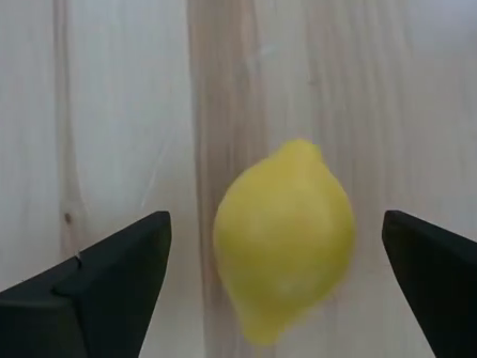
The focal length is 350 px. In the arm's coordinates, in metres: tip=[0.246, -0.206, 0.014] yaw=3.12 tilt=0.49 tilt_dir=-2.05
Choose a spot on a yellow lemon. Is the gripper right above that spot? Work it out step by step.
Yellow lemon: at (285, 222)
Where the gripper would land: (280, 229)
Gap right in the image ≈ -0.002 m
Gap up in the image ≈ 0.003 m
Image right, in the arm's axes = (cos(yaw), sin(yaw)) = (cos(3.12), sin(3.12)) = (-1.000, 0.022)
Image up, in the arm's axes = (-sin(yaw), cos(yaw)) = (-0.022, -1.000)
Move = gap right * image right + gap up * image up = -0.002 * (-1.000, 0.022) + 0.003 * (-0.022, -1.000) = (0.002, -0.003) m
New position = tip + move = (0.246, -0.206) + (0.002, -0.003) = (0.248, -0.209) m
Length of the move = sqrt(0.002^2 + (-0.003)^2) = 0.004 m
Lined up (within 0.02 m)? 0.004 < 0.02, so yes
